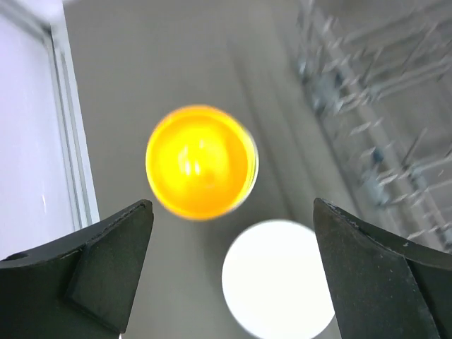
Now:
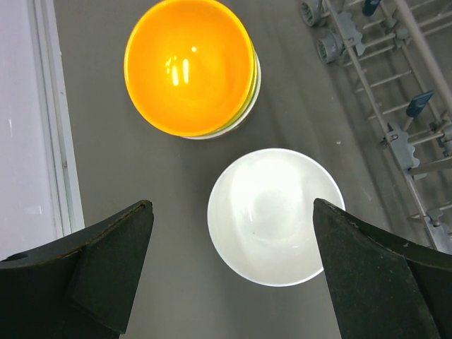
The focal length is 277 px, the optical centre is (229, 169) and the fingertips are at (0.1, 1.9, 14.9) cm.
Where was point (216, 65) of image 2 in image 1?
[220, 155]
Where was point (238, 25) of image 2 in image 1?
[234, 130]
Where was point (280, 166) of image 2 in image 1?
[281, 230]
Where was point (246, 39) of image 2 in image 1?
[243, 140]
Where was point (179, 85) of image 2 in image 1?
[190, 175]
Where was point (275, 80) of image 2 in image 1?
[277, 140]
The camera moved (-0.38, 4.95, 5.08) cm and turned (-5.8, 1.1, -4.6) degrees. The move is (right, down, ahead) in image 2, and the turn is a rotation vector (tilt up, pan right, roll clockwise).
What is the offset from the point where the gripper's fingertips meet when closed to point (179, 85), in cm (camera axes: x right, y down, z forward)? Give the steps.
Same point in image 1: (190, 175)
Lens distortion: small
Without the rotation = (190, 175) rotated by (5.8, -1.1, 4.6) degrees = (185, 144)
Parallax in y = 144 - 85 = 59 px
Pixels from centre = 144 - 169 = -25 px
Depth = (focal length × move down - pixels from centre × move ahead) / parallax = (277 × 4.95 - (-25) × 5.08) / 59 = (1371.15 - (-127)) / 59 = 1498.15 / 59 = 25.4 cm
Right of the camera ≈ -4.7 cm
Down from the camera ≈ -7.8 cm
From the fingertips = (right, down, depth) - fingertips = (-4.7, -7.8, 25.4) - (0.1, 1.9, 14.9) = (-4.8, -9.7, 10.5) cm
Would closing now pinch that exact spot? no
